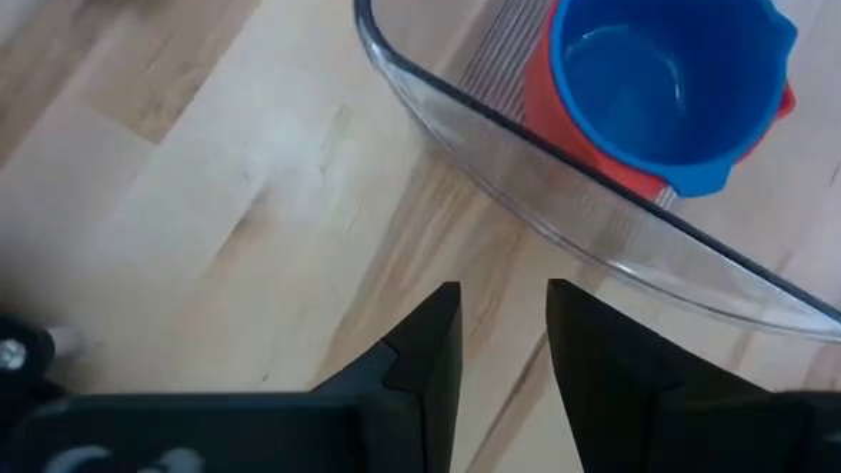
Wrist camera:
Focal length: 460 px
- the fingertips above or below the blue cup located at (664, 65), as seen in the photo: Below.
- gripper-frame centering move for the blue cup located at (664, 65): Right 77 mm, up 51 mm.
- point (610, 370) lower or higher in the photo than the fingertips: Lower.
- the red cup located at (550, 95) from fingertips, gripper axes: Right 20 mm, up 42 mm, forward 69 mm.
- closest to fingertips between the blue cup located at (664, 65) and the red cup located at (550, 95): The red cup.
